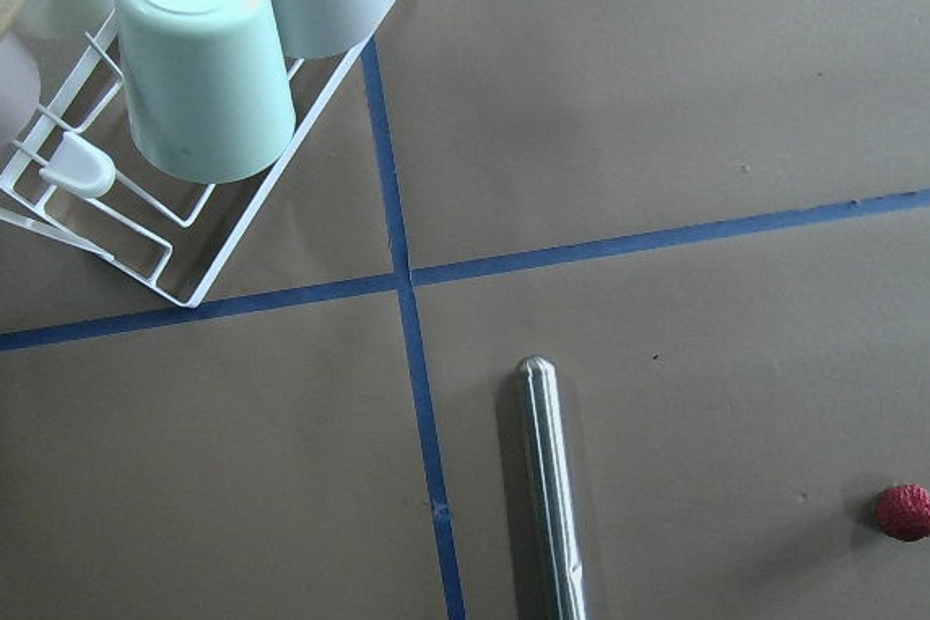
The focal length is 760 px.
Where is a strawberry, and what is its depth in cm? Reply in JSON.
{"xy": [911, 510], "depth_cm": 40.2}
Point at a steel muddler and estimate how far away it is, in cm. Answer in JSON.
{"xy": [556, 519], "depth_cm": 40.9}
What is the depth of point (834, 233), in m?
0.434
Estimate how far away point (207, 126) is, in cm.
31.6
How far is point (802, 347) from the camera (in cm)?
43.1
